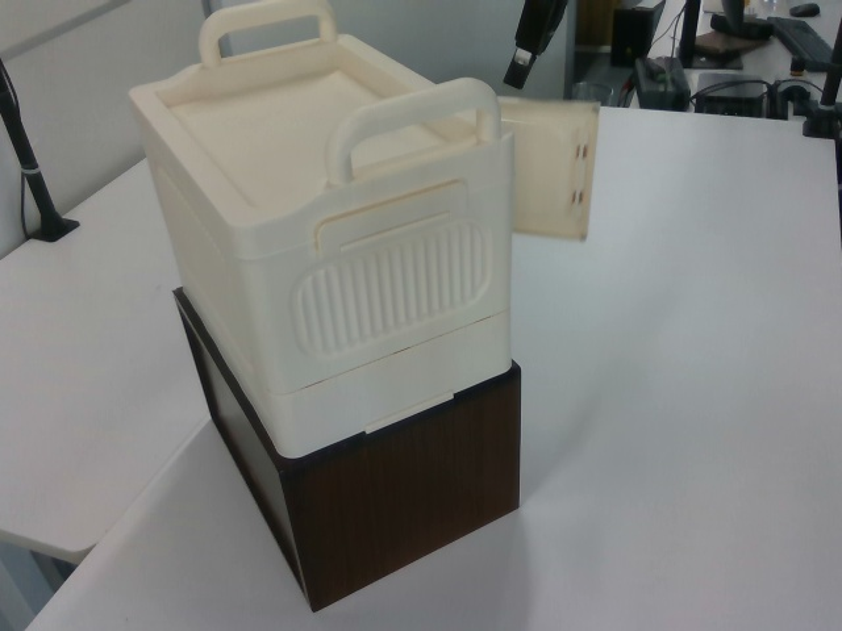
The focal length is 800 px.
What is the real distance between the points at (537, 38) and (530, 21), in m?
0.020
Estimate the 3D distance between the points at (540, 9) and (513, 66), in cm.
7.4
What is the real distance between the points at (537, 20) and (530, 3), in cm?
1.9
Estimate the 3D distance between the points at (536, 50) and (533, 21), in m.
0.042
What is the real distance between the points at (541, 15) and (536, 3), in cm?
1.3
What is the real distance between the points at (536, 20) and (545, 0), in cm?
2.3
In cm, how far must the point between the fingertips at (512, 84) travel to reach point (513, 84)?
0.7
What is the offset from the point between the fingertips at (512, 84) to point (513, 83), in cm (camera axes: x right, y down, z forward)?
0.1, 0.1, -0.8
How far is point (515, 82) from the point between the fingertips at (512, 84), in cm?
0.8
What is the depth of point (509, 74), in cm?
86.3
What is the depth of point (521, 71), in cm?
85.9
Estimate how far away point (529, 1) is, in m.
0.797
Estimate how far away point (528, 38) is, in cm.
83.3
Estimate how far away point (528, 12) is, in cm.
80.7
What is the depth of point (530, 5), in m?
0.800
